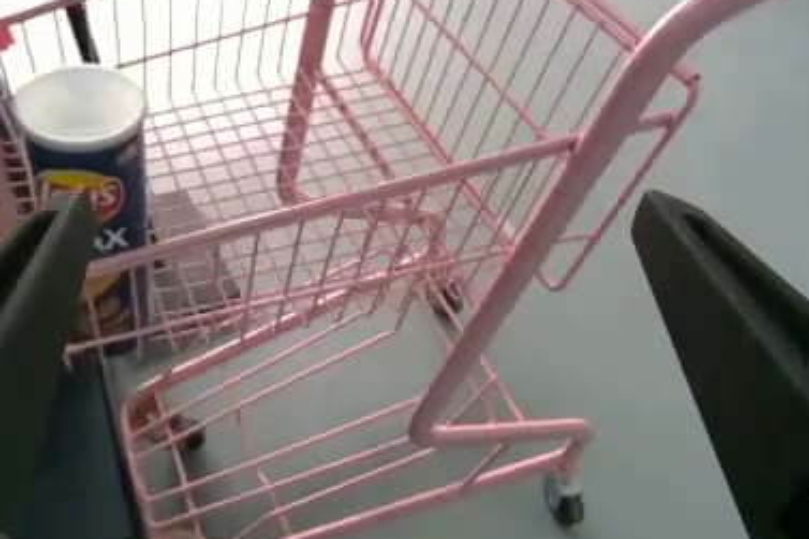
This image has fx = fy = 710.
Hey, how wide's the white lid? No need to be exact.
about 7 cm

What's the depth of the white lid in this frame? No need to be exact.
about 37 cm

